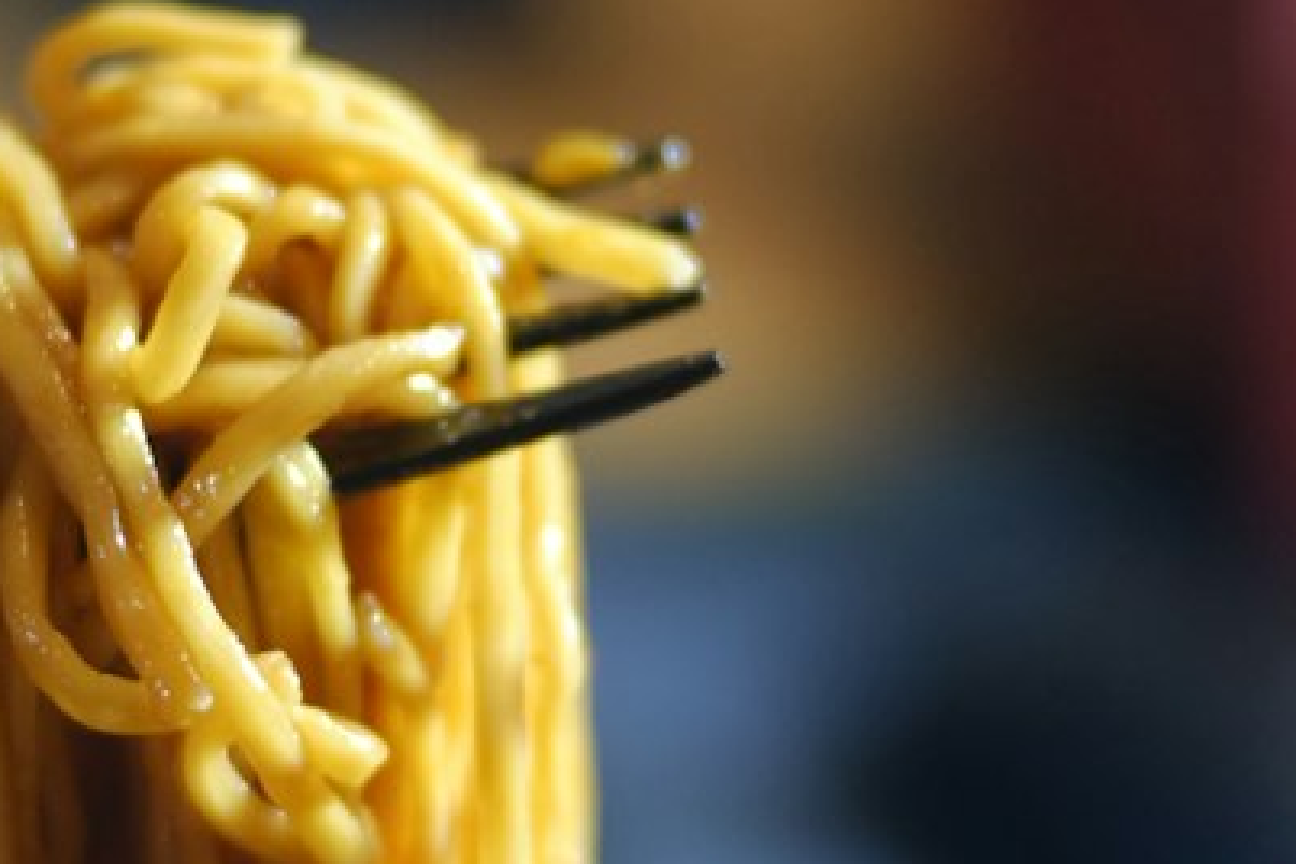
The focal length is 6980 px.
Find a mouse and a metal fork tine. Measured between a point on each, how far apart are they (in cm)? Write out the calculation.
Mouse: at (1268, 833), depth ≈ 65.3 cm
Metal fork tine: at (510, 420), depth ≈ 36.2 cm
Gap in the image plane ≈ 8.5 cm
Depth gap = 65.3 - 36.2 = 29.1 cm
Straight-line distance = sqrt(gap in the image plane^2 + depth gap^2) = sqrt(8.5^2 + 29.1^2) = 30.3 cm
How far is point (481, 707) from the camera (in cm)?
38.2
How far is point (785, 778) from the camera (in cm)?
70.3
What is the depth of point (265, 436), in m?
0.365
